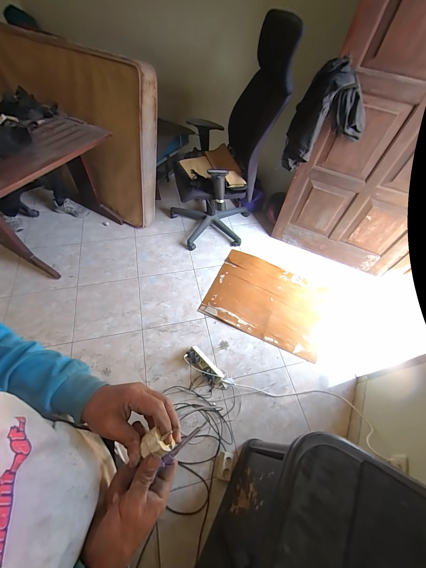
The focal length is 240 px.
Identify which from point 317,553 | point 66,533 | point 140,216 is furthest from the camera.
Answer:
point 140,216

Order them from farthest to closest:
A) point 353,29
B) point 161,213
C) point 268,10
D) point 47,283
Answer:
point 161,213 → point 47,283 → point 268,10 → point 353,29

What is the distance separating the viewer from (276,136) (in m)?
1.75

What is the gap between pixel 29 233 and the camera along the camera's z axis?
5.975ft

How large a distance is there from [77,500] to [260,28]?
200.1 centimetres

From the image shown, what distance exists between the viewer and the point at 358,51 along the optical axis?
105.8 centimetres

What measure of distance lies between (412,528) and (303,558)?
0.730ft

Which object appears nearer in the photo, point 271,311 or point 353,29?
point 353,29

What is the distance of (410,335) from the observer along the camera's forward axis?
64.67 inches

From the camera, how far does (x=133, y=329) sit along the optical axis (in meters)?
1.47

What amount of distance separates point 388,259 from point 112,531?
2015mm

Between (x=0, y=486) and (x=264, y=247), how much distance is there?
6.285 ft

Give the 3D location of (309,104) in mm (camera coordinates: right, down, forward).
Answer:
(470, -877, 1148)

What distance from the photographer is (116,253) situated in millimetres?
1799

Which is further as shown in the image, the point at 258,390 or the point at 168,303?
the point at 168,303

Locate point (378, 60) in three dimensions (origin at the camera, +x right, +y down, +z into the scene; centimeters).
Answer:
(73.5, -99.0, 104.4)

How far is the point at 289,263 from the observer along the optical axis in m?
1.91

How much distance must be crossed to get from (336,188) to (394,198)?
335mm

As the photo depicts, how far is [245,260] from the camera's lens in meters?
1.80

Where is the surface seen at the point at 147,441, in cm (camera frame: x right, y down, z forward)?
(-8.5, 20.5, 30.6)

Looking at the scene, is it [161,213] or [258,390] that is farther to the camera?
[161,213]

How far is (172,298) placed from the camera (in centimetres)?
160.9

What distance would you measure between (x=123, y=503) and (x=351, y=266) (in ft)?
6.62
